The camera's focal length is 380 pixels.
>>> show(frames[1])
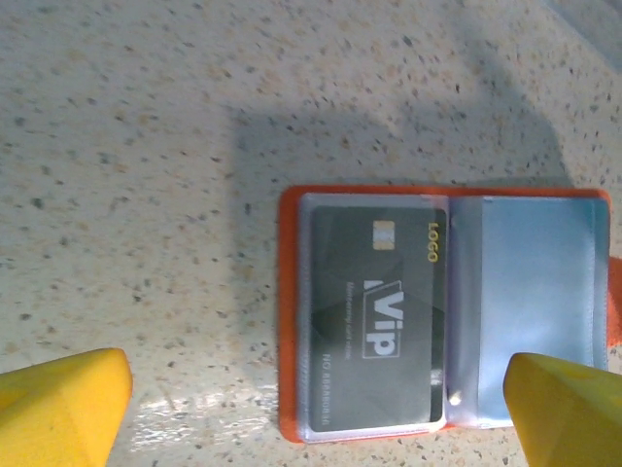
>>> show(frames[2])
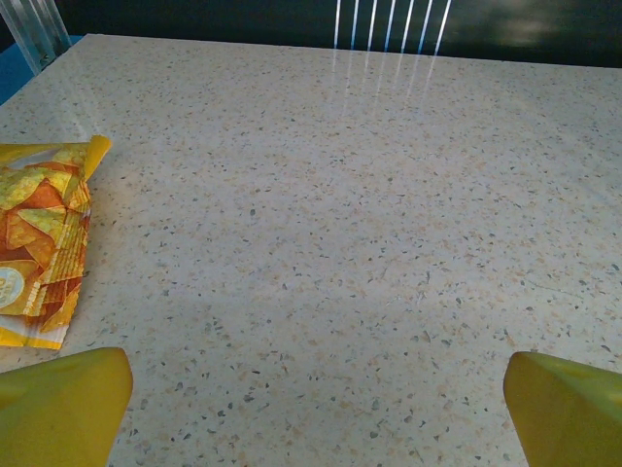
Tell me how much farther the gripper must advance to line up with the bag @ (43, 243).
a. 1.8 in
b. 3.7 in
b. 3.7 in
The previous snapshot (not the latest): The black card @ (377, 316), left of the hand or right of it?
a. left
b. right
b. right
